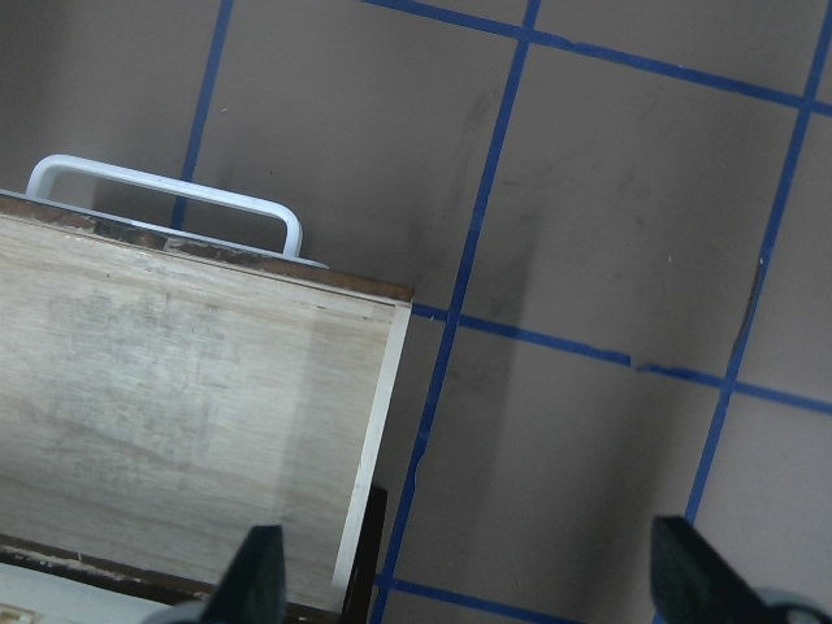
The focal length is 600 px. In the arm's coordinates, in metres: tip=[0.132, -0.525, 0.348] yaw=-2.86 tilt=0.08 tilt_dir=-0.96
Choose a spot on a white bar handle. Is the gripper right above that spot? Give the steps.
White bar handle: pixel (53, 165)
Going straight down, the gripper lands at: (445, 373)
Offset right in the image ≈ -0.239 m
Offset up in the image ≈ 0.147 m
Image right, in the arm's axes = (cos(yaw), sin(yaw)) = (cos(-2.86), sin(-2.86)) = (-0.961, -0.278)
Image up, in the arm's axes = (-sin(yaw), cos(yaw)) = (0.278, -0.961)
Move = offset right × image right + offset up × image up = -0.239 × (-0.961, -0.278) + 0.147 × (0.278, -0.961) = (0.271, -0.075) m
New position = tip + move = (0.132, -0.525) + (0.271, -0.075) = (0.403, -0.600) m
Distance to move = √(0.271² + (-0.075)²) = 0.281 m
Lined up (within 0.02 m)? 0.281 ≥ 0.02, so no
